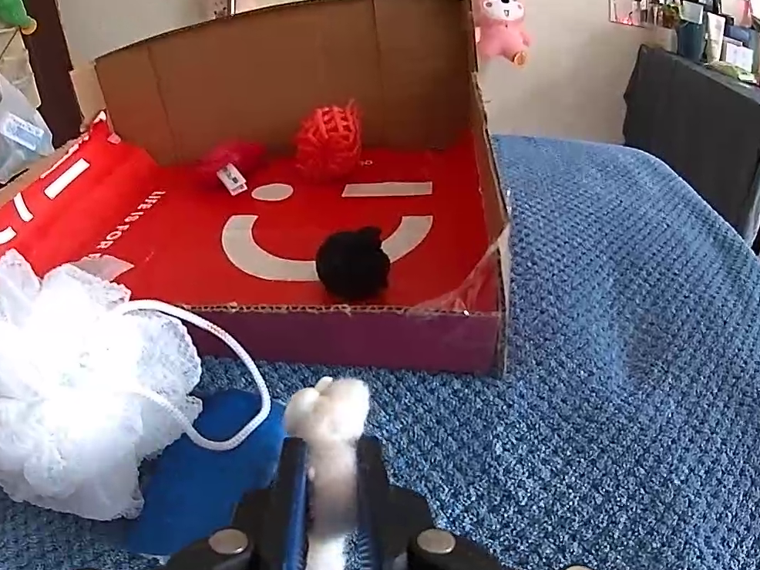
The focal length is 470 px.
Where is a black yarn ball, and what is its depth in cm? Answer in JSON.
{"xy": [354, 268], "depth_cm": 22.0}
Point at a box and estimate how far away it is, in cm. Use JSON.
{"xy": [127, 194], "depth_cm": 39.4}
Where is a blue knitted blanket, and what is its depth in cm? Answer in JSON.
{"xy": [667, 435], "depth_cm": 14.7}
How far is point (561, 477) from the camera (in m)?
0.147
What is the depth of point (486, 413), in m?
0.174
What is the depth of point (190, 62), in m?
0.361
